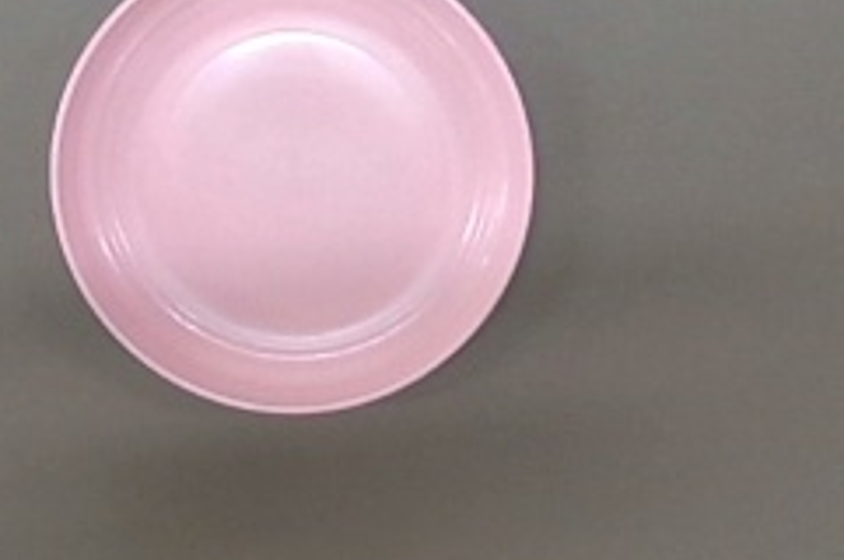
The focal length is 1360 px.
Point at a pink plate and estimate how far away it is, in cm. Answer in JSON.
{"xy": [288, 141], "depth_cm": 57.6}
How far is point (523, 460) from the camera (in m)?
0.60
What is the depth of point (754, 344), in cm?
59.2
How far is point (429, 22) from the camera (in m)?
0.56
